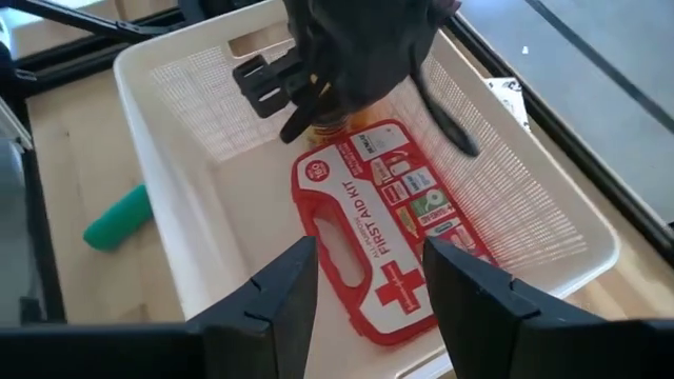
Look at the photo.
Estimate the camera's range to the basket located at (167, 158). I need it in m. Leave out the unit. 0.333
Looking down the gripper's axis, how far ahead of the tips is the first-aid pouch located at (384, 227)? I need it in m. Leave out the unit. 0.240
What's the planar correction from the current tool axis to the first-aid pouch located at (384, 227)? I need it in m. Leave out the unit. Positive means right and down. [0.032, 0.114]
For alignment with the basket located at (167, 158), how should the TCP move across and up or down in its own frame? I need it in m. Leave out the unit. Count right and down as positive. [-0.184, 0.032]
